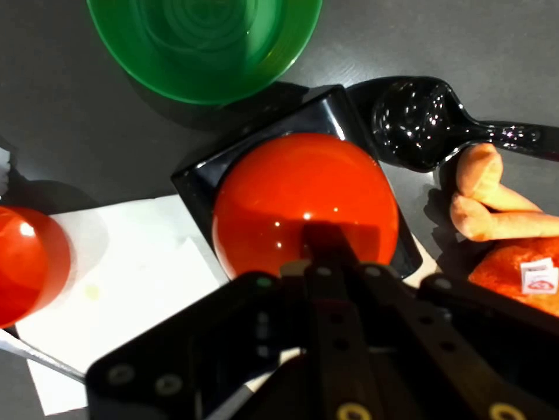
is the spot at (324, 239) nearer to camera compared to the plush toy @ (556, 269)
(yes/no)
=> yes
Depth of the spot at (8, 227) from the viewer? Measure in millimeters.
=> 271mm
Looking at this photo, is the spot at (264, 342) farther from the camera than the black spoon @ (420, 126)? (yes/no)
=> no
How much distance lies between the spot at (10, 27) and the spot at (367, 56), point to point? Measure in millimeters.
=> 221mm
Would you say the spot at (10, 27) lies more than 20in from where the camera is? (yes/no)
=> no
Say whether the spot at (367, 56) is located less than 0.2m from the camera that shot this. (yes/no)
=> no
